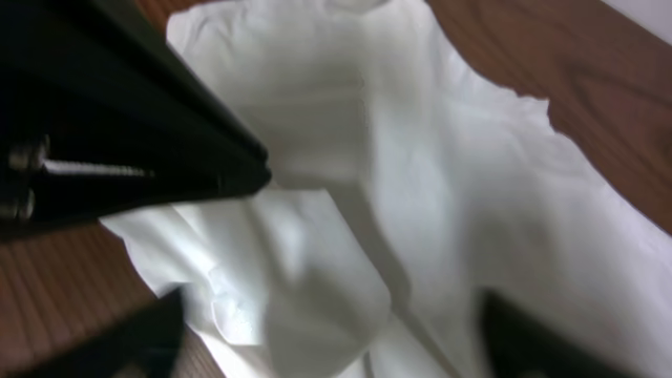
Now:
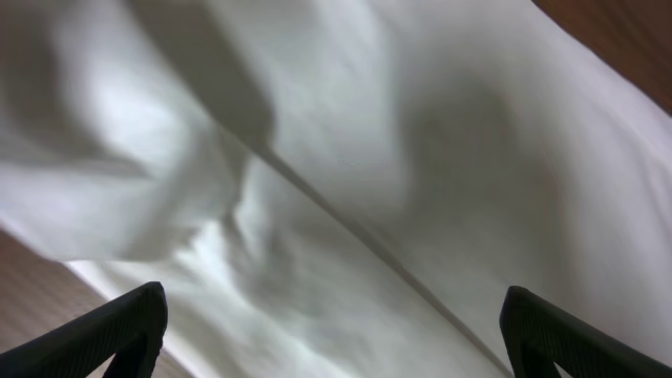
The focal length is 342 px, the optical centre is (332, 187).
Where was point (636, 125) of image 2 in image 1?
out of view
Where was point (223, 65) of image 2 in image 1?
[371, 234]
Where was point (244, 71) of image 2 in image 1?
[386, 241]
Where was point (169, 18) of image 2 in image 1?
[335, 195]
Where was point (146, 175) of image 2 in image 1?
[336, 339]
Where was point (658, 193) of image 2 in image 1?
out of view
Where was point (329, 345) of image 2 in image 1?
out of view
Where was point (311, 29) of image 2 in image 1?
[440, 212]
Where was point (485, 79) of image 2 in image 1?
[589, 266]
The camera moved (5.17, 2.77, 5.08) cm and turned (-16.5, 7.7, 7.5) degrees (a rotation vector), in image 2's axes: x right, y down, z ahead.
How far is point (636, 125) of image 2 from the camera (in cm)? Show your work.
In image 1: out of view, so can't triangulate
Depth ≈ 21.9 cm
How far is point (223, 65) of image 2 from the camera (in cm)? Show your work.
In image 1: (371, 234)
Lens distortion: small
Without the rotation = (371, 234) rotated by (16.5, -7.7, -7.5) degrees = (324, 132)
Parallax in x = 324 - 223 = 101 px
Pixels from centre = 324 - 332 = -8 px
Depth = (focal length * move right - pixels from centre * move ahead) / parallax = (342 * 5.17 - (-8) * 5.08) / 101 = (1768.14 - (-40.64)) / 101 = 1808.78 / 101 = 17.9 cm
